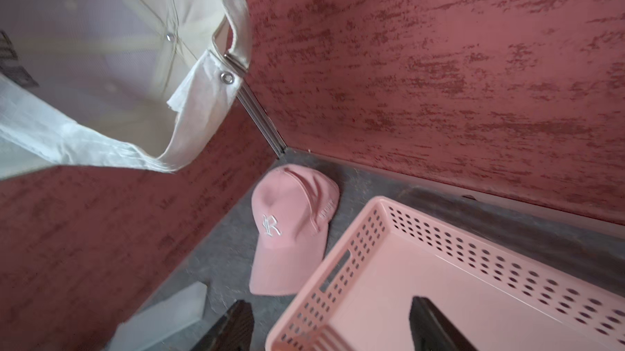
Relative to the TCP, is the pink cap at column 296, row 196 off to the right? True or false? false
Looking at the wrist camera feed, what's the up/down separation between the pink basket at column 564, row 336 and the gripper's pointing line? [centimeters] down by 16.4 centimetres
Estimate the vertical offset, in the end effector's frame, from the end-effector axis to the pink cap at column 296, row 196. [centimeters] down by 14.0 centimetres
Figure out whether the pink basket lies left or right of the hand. right
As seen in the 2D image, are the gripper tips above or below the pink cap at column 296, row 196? below
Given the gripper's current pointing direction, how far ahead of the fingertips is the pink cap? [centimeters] 32.6 centimetres
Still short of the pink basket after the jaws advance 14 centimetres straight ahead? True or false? false
